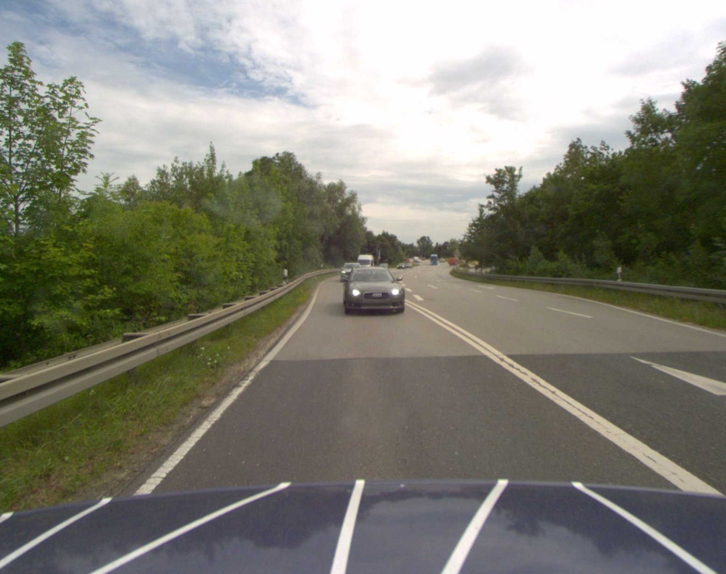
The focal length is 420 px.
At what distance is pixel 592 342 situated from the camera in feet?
27.8

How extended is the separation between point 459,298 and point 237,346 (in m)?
12.9

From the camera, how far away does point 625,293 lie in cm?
1674

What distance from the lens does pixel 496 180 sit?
130 ft

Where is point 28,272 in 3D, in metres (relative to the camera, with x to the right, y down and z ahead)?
(-4.75, -0.21, 5.95)

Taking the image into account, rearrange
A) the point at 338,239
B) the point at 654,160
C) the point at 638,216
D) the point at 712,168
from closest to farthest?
the point at 712,168, the point at 654,160, the point at 638,216, the point at 338,239

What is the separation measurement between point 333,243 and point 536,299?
48.7m

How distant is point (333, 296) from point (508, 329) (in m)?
11.9

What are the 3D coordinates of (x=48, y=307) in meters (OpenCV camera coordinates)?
(-4.93, 0.32, 6.59)

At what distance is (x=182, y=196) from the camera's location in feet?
76.4

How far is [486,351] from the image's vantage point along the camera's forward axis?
7.77 m

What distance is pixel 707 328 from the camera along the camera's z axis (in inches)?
380

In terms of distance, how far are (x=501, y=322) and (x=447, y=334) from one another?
2.51 meters

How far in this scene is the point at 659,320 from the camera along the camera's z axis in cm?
1124

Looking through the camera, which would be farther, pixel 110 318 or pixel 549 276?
pixel 549 276

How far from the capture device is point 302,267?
3505 centimetres

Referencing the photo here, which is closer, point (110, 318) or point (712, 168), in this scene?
point (110, 318)

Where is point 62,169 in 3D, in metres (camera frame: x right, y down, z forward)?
(-4.43, -1.73, 6.13)

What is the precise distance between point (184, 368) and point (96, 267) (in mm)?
2657

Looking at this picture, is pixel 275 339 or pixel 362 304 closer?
pixel 275 339

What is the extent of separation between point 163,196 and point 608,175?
3123cm

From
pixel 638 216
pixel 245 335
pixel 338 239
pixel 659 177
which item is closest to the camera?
pixel 245 335

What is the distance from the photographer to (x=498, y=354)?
7.59 metres
